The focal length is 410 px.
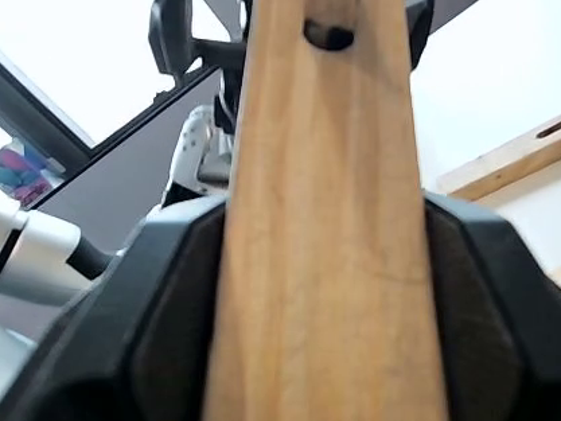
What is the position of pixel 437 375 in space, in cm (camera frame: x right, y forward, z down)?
(2.7, 6.9, 2.8)

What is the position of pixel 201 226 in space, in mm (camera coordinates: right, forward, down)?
(-14, 76, 3)

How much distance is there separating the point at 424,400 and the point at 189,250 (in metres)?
0.046

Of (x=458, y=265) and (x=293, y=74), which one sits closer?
(x=458, y=265)

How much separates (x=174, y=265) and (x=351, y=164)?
0.139ft

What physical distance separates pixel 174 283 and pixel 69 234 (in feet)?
1.127

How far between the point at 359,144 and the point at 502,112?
428 mm

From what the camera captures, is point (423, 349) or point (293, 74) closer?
point (423, 349)

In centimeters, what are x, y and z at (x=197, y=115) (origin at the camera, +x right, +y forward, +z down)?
(-7.6, 37.5, -8.7)

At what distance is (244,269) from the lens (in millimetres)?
78

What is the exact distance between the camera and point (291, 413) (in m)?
0.068

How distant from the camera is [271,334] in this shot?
0.073 metres

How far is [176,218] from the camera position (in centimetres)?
7.8

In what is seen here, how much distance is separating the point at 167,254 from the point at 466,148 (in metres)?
0.429

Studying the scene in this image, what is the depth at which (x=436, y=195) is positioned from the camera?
0.281 ft

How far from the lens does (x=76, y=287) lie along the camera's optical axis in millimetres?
367

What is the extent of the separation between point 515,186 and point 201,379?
0.343 metres

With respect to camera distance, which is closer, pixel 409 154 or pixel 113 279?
pixel 113 279

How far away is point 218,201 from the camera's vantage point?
0.294ft

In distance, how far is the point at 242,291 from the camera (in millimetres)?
76

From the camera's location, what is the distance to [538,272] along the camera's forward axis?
6.0 centimetres
